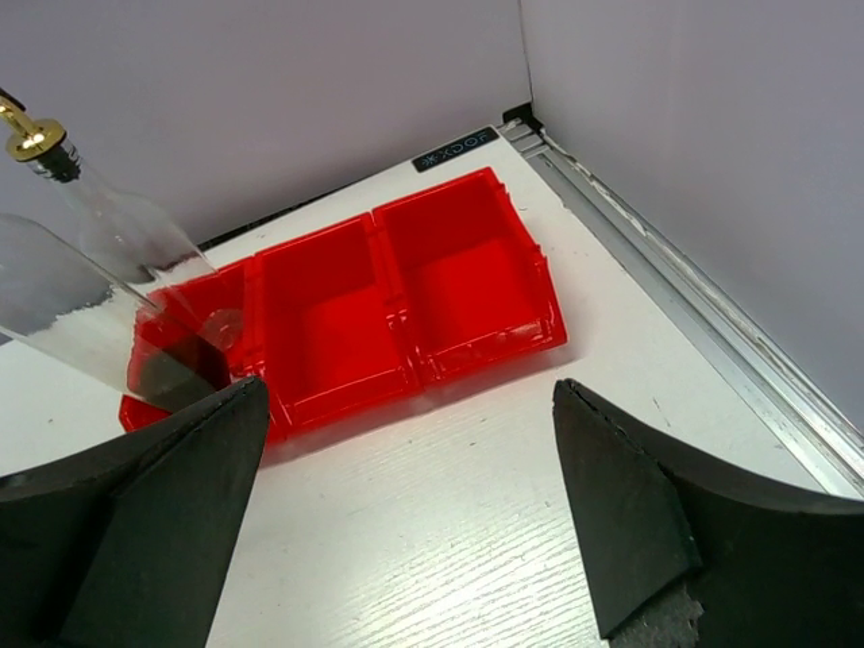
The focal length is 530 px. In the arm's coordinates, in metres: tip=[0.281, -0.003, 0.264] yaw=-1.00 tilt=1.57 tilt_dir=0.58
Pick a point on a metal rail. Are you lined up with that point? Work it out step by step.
Metal rail: at (677, 290)
Spot straight below the gripper: (530, 594)
Error right in the picture ≈ 0.155 m
Error up in the picture ≈ 0.245 m
Picture right, in the arm's axes = (cos(yaw), sin(yaw)) = (cos(-1.00), sin(-1.00)) = (0.540, -0.841)
Picture up, in the arm's axes = (-sin(yaw), cos(yaw)) = (0.841, 0.540)
Move = error right × picture right + error up × picture up = 0.155 × (0.540, -0.841) + 0.245 × (0.841, 0.540) = (0.290, 0.002) m
Goal = tip + move = (0.281, -0.003) + (0.290, 0.002) = (0.571, -0.001) m
Distance to move = √(0.290² + 0.002²) = 0.290 m
Lined up (within 0.02 m)? 0.290 ≥ 0.02, so no
